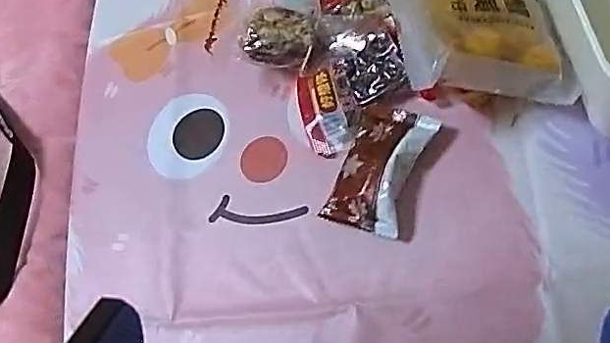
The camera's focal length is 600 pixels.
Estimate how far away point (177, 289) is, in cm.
37.0
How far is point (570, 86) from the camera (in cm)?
35.2
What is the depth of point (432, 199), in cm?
36.5
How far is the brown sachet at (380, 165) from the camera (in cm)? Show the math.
Actual span ~ 8.1 cm
Endpoints: (356, 229), (403, 109)
Span in the image = sqrt((403 - 356)**2 + (229 - 109)**2) = 129 px
Depth = focal length * actual span / span in the image = 600 * 8.1 / 129 = 37.7 cm
